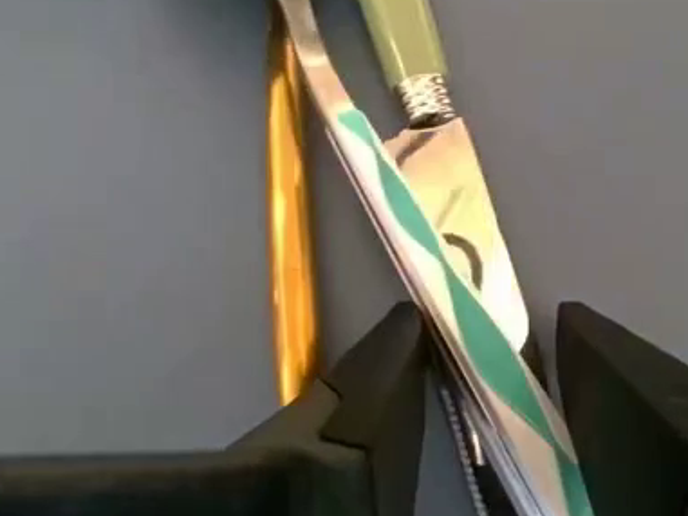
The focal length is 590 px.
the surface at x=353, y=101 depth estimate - 12.3 cm
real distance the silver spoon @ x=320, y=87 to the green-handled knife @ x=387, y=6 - 2.2 cm
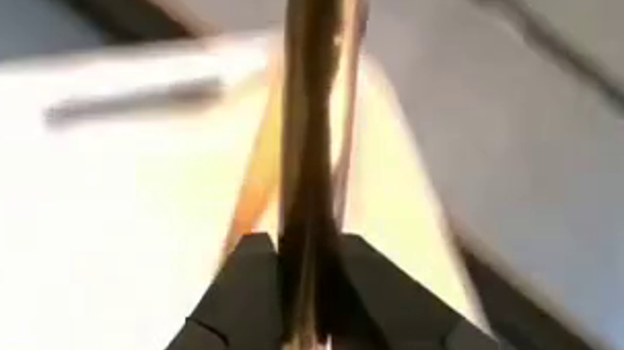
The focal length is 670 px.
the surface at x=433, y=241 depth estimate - 19.9 cm
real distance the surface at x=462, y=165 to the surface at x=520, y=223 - 18.1 cm
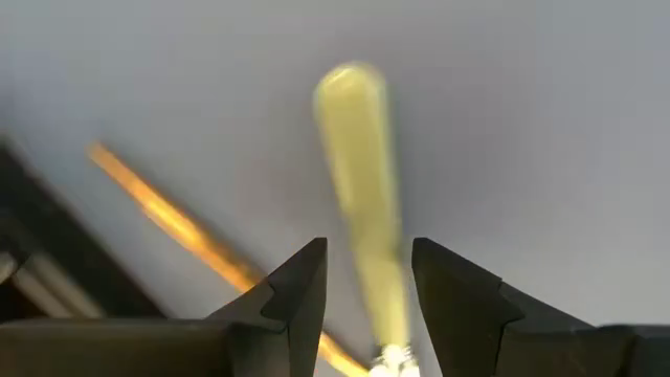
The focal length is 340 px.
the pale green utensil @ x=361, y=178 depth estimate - 11.0 cm
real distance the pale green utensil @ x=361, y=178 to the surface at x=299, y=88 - 3.5 cm
